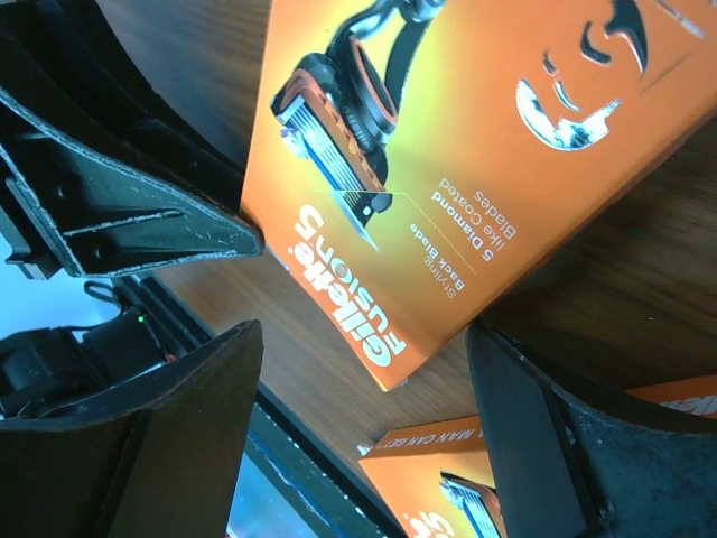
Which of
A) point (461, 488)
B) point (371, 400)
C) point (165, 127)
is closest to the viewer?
point (461, 488)

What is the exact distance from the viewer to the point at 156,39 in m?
0.223

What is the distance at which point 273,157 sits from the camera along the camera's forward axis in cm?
15.2

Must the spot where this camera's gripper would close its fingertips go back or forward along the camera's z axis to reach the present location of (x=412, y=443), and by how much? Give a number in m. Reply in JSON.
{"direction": "forward", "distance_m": 0.043}

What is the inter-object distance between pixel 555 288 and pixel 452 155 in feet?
0.174

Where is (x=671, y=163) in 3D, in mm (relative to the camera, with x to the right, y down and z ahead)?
(66, -25, 95)

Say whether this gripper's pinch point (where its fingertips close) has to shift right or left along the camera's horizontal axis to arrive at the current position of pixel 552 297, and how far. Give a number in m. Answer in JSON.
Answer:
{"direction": "right", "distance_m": 0.056}

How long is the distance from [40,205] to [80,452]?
0.151 metres

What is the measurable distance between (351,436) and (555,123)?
23.0 cm

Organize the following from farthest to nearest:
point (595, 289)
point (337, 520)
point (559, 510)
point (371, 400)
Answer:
point (337, 520) > point (371, 400) > point (595, 289) > point (559, 510)

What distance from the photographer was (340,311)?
163 millimetres

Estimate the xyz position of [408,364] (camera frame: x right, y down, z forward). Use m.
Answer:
(0.014, 0.030, 0.148)

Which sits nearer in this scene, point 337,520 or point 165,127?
point 165,127

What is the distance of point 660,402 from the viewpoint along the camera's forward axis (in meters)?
0.111

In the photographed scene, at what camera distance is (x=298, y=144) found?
0.458 feet

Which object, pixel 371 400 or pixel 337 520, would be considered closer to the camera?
pixel 371 400

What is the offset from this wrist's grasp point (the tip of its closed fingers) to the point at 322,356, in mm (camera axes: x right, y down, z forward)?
(-24, 28, 100)

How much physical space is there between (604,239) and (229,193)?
6.05 inches

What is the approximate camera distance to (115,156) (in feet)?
0.535

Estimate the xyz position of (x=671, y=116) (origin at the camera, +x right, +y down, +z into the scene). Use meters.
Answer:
(0.050, -0.026, 0.072)

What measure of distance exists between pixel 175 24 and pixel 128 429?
0.206 meters

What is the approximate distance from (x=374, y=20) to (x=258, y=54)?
3.48 inches

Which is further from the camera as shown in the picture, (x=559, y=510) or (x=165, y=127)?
(x=165, y=127)

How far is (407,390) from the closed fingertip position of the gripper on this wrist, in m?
0.069

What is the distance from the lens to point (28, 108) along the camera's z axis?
0.479 ft

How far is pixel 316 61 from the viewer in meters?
0.119

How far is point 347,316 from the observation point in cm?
16.1
